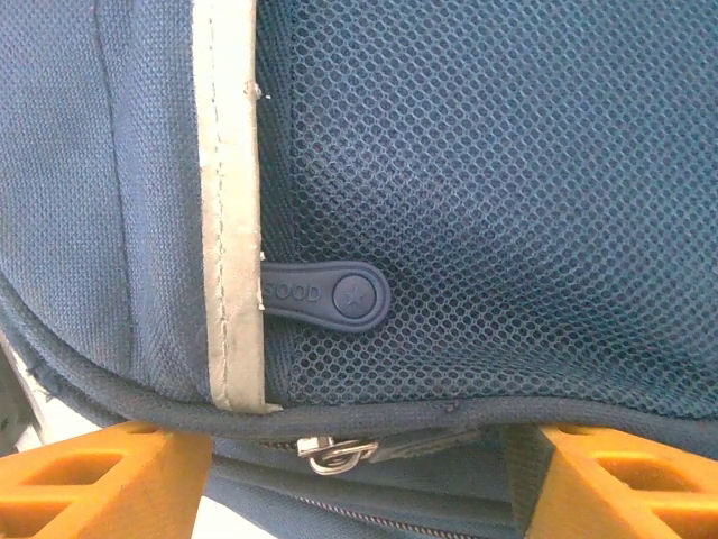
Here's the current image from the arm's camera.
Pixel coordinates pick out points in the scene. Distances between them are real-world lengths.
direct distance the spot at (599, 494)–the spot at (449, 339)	3.3 centimetres
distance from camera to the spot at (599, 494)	6.0 centimetres
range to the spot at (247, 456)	9.6 centimetres
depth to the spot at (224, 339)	7.5 centimetres
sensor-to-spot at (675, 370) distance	8.5 centimetres
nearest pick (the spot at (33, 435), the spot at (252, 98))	The spot at (252, 98)
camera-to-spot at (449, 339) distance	8.3 centimetres
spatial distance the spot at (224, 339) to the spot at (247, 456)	3.6 centimetres
